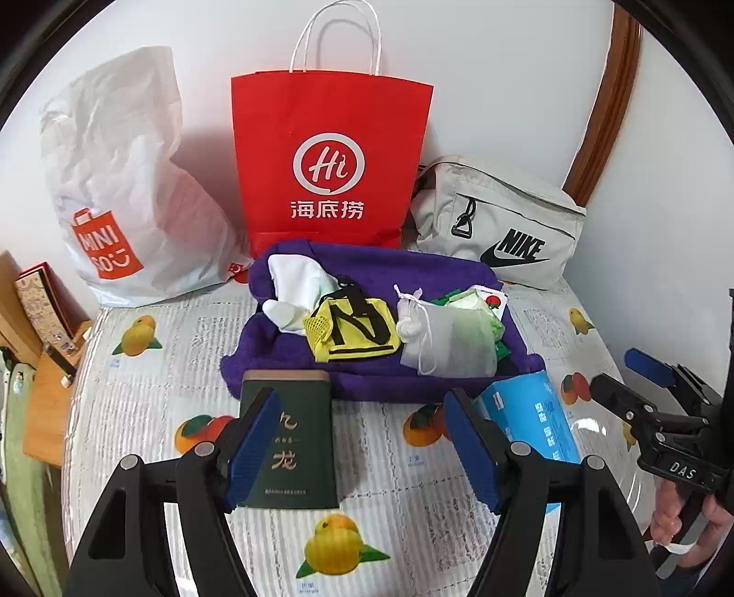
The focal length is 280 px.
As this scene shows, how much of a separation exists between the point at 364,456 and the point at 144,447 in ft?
0.794

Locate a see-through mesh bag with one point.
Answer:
(452,342)

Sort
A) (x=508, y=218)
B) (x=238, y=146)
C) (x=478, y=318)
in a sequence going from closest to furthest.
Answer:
(x=238, y=146)
(x=478, y=318)
(x=508, y=218)

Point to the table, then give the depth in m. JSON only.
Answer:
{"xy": [152, 381], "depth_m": 0.261}

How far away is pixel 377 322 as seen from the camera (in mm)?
316

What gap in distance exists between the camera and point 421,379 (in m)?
0.278

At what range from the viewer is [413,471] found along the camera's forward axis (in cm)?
25.2

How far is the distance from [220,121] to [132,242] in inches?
9.08

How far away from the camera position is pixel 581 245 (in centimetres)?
54.2

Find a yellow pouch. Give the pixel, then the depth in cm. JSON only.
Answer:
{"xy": [358, 331], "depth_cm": 30.7}

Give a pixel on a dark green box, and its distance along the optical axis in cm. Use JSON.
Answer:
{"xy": [288, 441], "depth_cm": 19.8}

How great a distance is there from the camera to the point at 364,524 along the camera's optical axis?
0.213 metres

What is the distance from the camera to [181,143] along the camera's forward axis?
1.001ft

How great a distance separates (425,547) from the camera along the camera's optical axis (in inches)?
7.86

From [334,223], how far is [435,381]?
0.243m

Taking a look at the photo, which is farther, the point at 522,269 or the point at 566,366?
the point at 522,269

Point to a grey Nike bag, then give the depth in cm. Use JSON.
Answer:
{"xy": [500, 225], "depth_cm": 38.3}

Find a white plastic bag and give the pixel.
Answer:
[124, 184]

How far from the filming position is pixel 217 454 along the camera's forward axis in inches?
2.73

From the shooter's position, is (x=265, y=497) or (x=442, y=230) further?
(x=442, y=230)

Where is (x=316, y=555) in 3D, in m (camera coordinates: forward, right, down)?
(0.187, -0.041, 0.215)

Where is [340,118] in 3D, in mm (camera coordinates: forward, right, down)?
(253, -23, -221)

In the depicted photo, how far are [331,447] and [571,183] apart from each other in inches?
29.63
